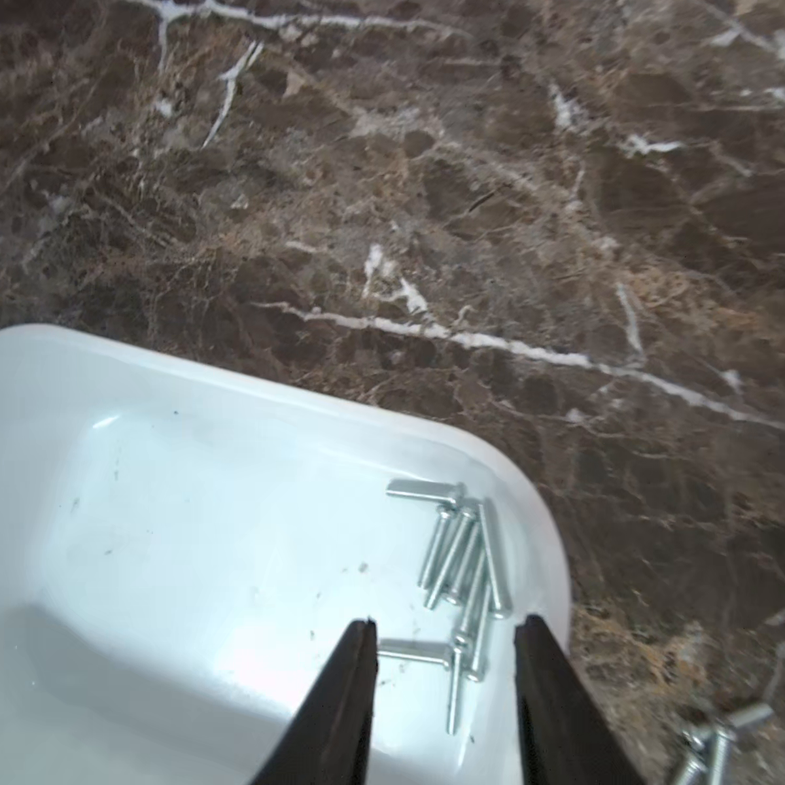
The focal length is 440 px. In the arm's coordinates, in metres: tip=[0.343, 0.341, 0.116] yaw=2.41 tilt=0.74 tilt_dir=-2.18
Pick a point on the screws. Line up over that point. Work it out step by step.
Screws: pixel (461, 564)
Going straight down, the gripper lands at: (465, 585)
Gap right in the image ≈ -0.002 m
Gap up in the image ≈ 0.008 m
Image right, in the arm's axes = (cos(yaw), sin(yaw)) = (cos(2.41), sin(2.41)) = (-0.744, 0.668)
Image up, in the arm's axes = (-sin(yaw), cos(yaw)) = (-0.668, -0.744)
Move = gap right × image right + gap up × image up = -0.002 × (-0.744, 0.668) + 0.008 × (-0.668, -0.744) = (-0.004, -0.007) m
Target = tip + move = (0.343, 0.341) + (-0.004, -0.007) = (0.339, 0.334) m
Distance to move = √((-0.004)² + (-0.007)²) = 0.008 m
Lined up already (within 0.02 m)? 0.008 < 0.02, so yes
